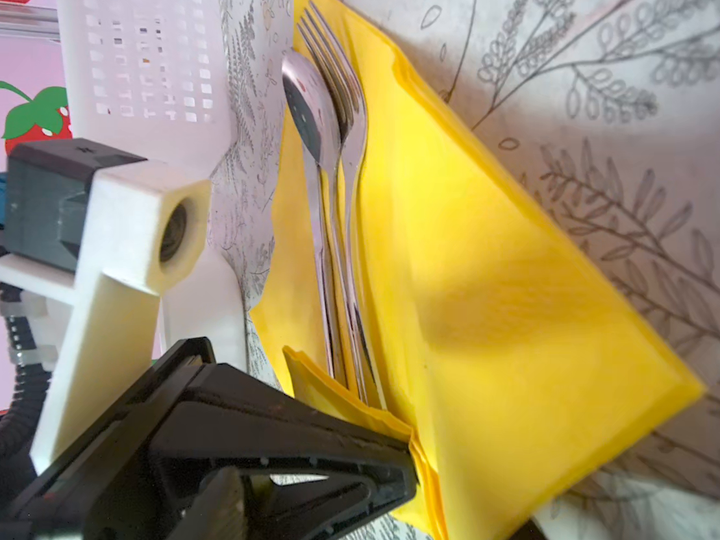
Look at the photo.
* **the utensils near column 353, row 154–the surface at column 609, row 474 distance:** 11.8 centimeters.
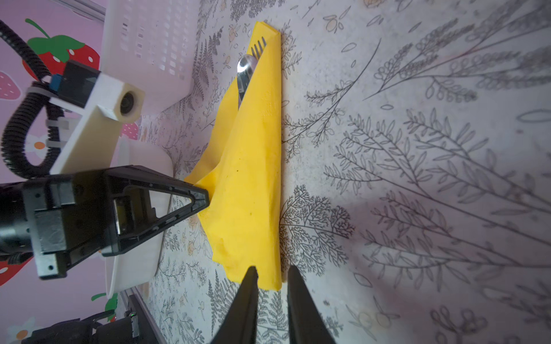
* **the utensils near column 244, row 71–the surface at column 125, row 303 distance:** 62.8 centimeters.
